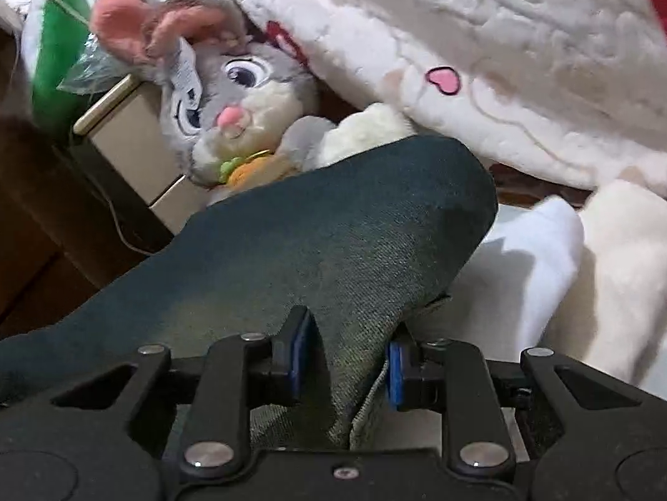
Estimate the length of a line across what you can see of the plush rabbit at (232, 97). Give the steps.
True size ≈ 18.6 cm
Edges: (183, 171), (269, 43)
Apparent size = √((269 - 183)² + (171 - 43)²) = 154 px
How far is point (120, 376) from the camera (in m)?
0.082
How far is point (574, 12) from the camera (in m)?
0.278
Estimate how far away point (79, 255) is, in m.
0.425
